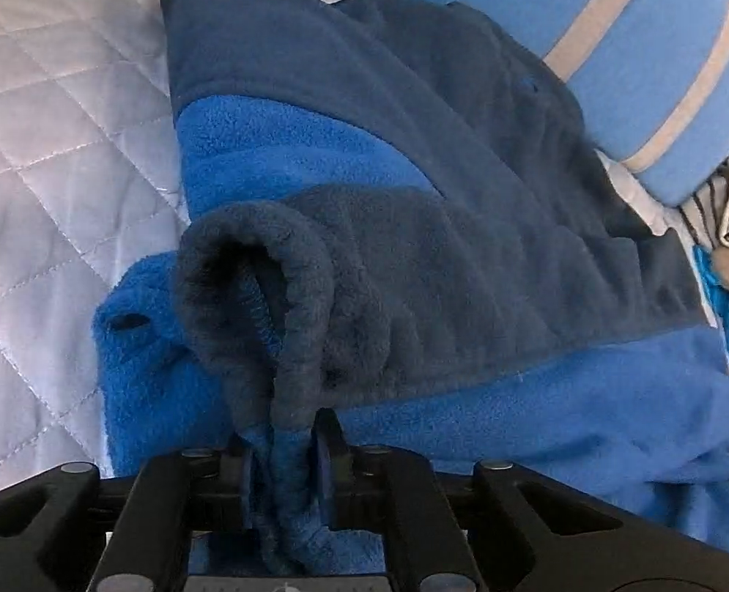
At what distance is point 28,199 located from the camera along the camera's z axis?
16.2 cm

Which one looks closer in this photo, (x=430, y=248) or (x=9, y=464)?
(x=9, y=464)

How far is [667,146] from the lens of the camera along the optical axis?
657 mm

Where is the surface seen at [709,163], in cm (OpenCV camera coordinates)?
(54.0, -20.1, 70.4)

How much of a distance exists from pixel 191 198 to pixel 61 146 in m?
0.06

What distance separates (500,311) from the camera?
0.20 meters

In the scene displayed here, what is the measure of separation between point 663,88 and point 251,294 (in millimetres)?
663

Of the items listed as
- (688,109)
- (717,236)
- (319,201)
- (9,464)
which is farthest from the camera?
(717,236)

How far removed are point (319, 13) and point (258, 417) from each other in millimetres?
207

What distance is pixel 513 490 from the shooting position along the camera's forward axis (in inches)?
3.43

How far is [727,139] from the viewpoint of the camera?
0.68 metres

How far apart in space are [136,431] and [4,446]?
3.8cm

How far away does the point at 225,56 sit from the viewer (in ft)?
0.67

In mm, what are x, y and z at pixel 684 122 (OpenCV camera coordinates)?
(447, -234, 630)

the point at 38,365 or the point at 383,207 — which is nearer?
the point at 38,365

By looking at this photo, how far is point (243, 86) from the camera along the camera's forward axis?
19.4cm

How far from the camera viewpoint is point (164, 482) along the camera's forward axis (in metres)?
0.08

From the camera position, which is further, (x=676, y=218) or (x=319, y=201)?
(x=676, y=218)

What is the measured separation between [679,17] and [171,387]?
2.232 ft

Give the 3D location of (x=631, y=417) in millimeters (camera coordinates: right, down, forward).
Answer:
(137, 59, 249)

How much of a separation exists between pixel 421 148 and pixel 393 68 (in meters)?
0.05

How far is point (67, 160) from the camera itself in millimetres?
181

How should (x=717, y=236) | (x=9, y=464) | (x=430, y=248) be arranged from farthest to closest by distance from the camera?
(x=717, y=236)
(x=430, y=248)
(x=9, y=464)
